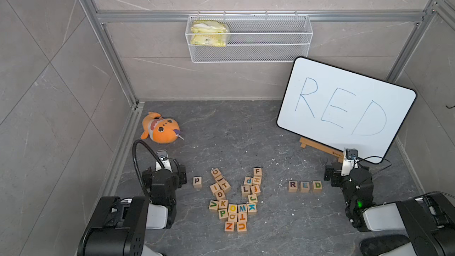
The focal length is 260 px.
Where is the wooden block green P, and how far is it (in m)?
(223, 213), 0.862 m
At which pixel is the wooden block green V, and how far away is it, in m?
(213, 205), 0.881 m
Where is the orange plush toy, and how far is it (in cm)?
(159, 129), 101.4 cm
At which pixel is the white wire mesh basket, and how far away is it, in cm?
(207, 44), 88.1 cm
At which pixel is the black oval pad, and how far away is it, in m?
(372, 247), 0.787 m
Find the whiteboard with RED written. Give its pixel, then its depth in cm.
(339, 108), 94.6 cm
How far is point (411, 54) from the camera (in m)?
1.047
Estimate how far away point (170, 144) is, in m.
1.071
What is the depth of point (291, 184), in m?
0.930
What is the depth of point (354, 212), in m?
0.718
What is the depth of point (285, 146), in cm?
106.7
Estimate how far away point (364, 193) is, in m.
0.708
